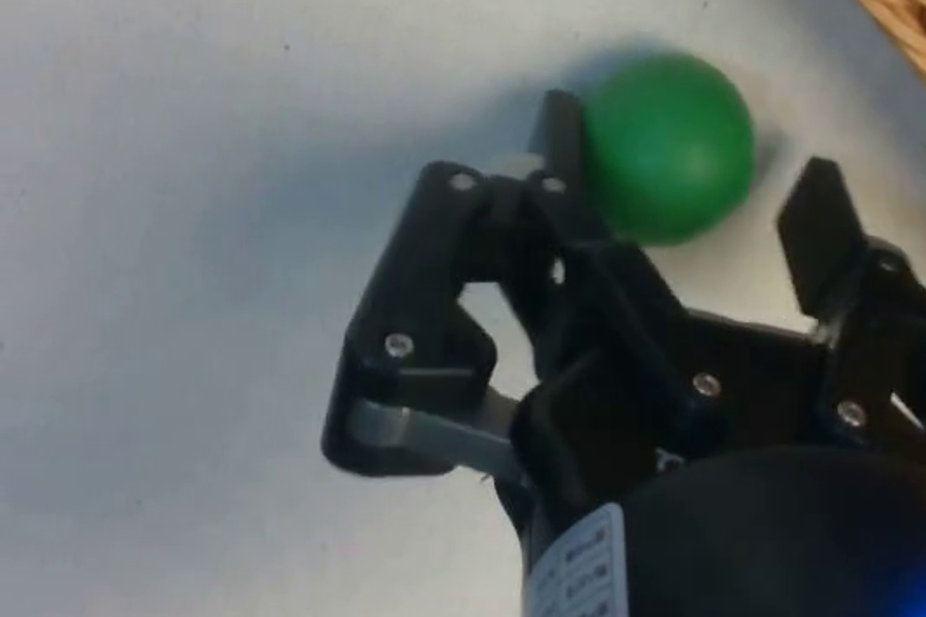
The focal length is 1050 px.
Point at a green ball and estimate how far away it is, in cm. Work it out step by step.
Location: (668, 122)
Edges: (669, 54), (669, 243)
Span in the image = 243 - 54 = 189 px
Real span ≈ 4.3 cm
Depth = focal length * real span / span in the image = 1050 * 4.3 / 189 = 23.9 cm
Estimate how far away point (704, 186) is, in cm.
22.7
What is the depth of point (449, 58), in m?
0.251
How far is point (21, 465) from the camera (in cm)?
33.6
